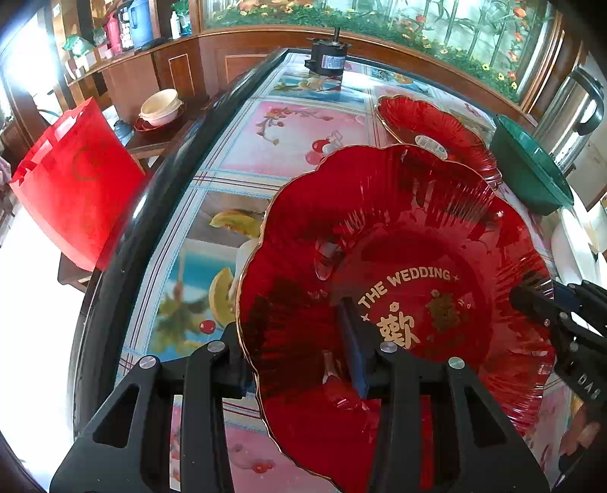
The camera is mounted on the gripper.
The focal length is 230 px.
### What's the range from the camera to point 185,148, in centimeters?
18.3 cm

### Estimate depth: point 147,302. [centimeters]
12.2 cm

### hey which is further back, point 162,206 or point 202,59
Point 202,59

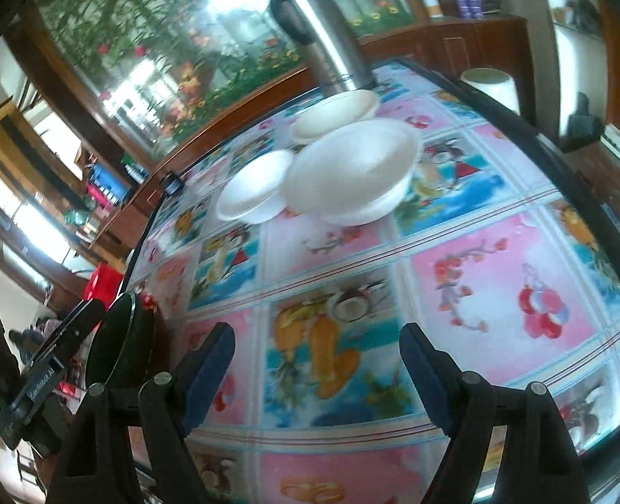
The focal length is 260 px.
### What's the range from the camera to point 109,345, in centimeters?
28.9 cm

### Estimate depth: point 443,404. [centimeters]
6.3 cm

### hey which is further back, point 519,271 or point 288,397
Point 288,397

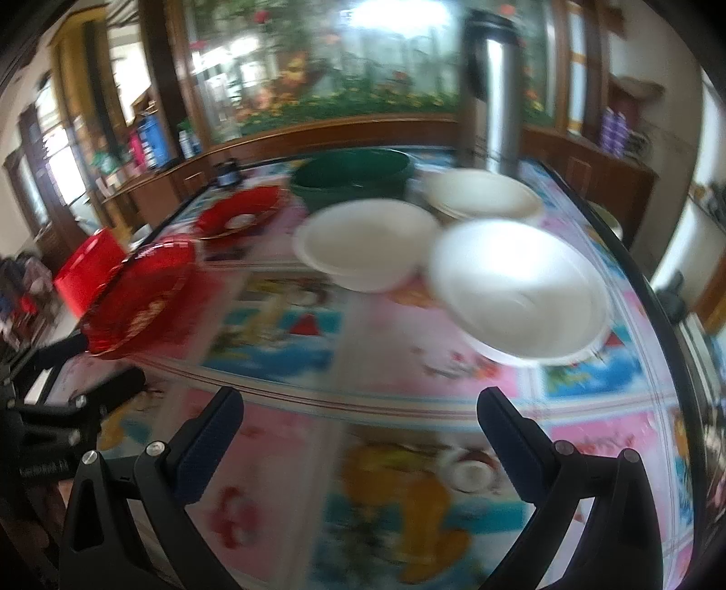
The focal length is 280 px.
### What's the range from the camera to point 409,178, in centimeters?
32.5 cm

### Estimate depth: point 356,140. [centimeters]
112.1 cm

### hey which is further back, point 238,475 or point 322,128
Point 322,128

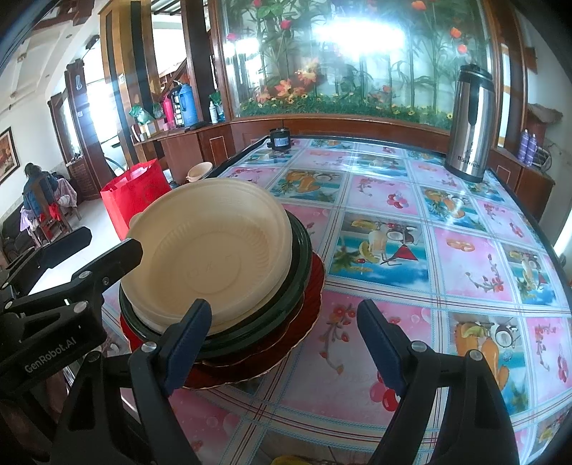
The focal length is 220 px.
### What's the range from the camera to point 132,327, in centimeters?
12.7 cm

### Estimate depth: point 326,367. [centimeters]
16.5 cm

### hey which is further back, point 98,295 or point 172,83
Point 172,83

